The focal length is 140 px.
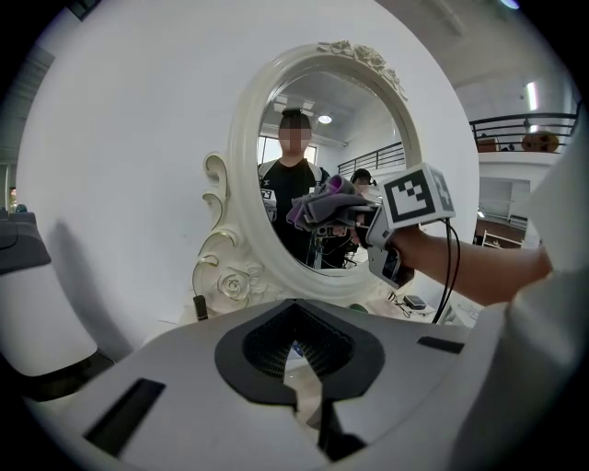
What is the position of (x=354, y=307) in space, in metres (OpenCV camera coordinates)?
(0.167, 0.204, 0.336)

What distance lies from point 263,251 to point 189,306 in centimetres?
20.5

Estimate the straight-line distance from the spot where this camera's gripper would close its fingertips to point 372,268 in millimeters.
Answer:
148

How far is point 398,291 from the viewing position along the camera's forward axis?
1.251 ft

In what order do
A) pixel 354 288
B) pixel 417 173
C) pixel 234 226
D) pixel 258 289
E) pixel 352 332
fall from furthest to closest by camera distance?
pixel 354 288
pixel 258 289
pixel 234 226
pixel 417 173
pixel 352 332

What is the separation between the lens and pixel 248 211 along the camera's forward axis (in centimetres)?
22.2

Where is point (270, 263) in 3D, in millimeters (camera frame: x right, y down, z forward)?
(-44, 56, 250)

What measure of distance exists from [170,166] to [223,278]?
0.222 m

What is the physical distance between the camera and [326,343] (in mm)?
69

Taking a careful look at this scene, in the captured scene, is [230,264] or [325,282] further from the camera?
[325,282]

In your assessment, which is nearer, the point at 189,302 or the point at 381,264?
the point at 381,264

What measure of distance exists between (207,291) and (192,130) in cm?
29.8

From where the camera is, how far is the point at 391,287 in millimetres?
377

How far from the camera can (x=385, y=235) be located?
0.160 metres

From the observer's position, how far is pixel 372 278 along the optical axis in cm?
33.5

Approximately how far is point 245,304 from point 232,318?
8.68 inches

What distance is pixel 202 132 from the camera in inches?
7.05

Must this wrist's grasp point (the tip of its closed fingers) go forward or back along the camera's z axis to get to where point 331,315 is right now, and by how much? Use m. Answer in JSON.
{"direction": "back", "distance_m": 0.033}

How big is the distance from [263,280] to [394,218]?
245 mm

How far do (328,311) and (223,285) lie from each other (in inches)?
8.62

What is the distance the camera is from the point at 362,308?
0.335m

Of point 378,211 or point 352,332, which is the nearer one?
point 352,332

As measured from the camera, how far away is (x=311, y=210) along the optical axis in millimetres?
239

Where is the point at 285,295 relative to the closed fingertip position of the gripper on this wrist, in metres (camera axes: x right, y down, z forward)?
(-0.026, 0.082, 0.176)

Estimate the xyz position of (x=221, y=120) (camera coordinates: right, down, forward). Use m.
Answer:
(-0.123, -0.192, 0.181)

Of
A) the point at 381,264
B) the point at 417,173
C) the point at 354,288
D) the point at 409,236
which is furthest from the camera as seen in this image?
the point at 354,288

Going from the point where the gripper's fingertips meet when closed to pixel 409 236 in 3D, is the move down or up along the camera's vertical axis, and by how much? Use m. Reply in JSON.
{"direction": "up", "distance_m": 0.049}
